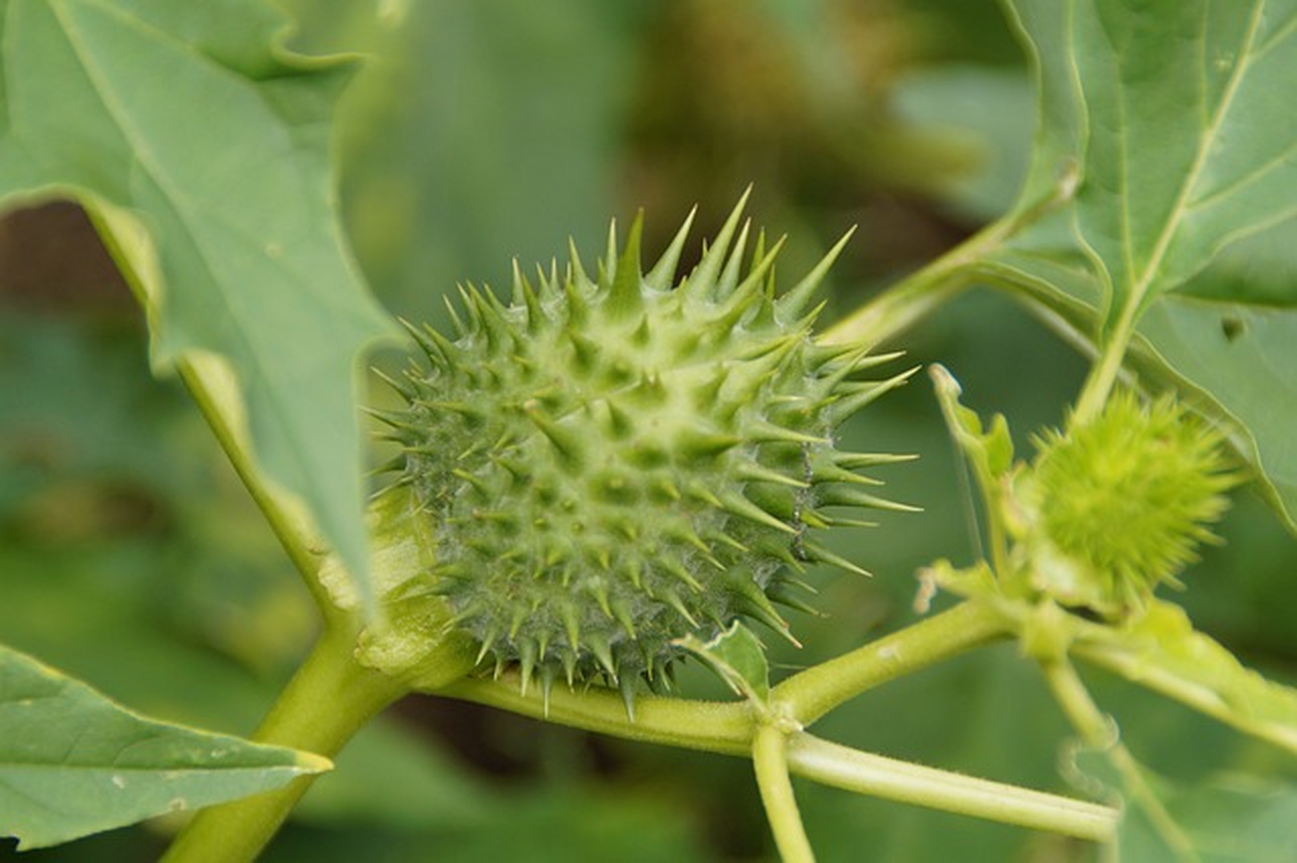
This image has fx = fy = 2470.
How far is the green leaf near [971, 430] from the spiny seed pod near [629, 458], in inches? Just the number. 1
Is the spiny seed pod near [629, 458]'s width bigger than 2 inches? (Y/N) N
